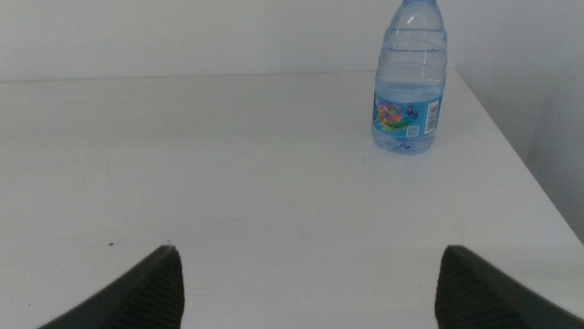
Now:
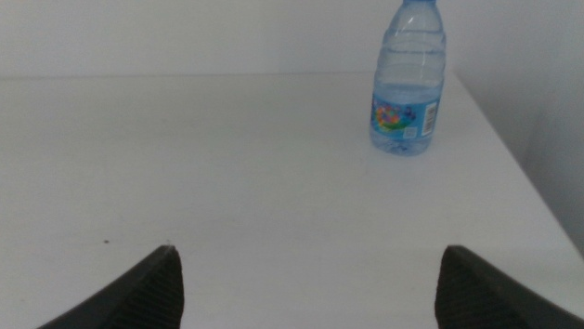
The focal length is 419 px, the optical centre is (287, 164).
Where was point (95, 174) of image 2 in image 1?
[99, 177]
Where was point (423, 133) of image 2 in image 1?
[426, 131]
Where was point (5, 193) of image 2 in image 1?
[10, 198]
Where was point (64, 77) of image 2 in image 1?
[67, 82]
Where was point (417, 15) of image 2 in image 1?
[417, 13]
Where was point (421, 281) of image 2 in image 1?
[426, 279]
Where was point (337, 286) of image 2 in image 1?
[341, 285]
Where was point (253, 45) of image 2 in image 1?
[255, 46]
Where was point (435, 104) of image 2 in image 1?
[437, 102]
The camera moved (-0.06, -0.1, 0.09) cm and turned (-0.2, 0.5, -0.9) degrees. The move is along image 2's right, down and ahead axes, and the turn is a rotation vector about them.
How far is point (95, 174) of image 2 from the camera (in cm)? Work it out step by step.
Same point in image 1: (99, 177)
Lens distortion: small
Without the rotation = (99, 177) rotated by (0.2, -0.5, 0.9) degrees = (94, 173)
Shift in x = 94 − 95 = -1 px, too small to triangulate
Depth ≈ 42.2 cm
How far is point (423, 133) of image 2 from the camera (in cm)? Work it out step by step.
Same point in image 1: (426, 131)
Lens distortion: small
Without the rotation = (426, 131) rotated by (0.2, -0.5, 0.9) degrees = (423, 132)
Shift in y = 132 − 133 = -1 px, too small to triangulate
Depth ≈ 41.9 cm
